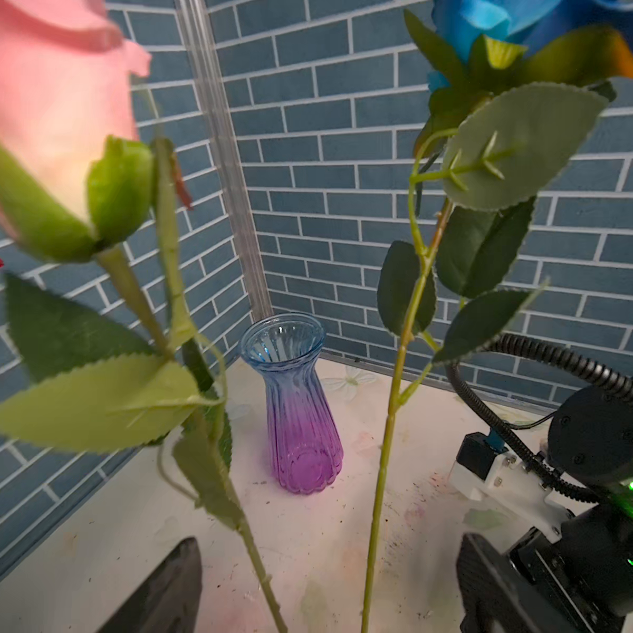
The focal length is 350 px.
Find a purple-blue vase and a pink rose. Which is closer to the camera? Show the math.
Purple-blue vase: at (301, 416), depth ≈ 43.7 cm
Pink rose: at (16, 93), depth ≈ 7.5 cm
Compare the depths: 7.5 < 43.7
Closer to the camera: pink rose
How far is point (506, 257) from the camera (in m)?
0.18
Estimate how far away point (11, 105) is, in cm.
7.5
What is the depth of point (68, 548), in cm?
46.9
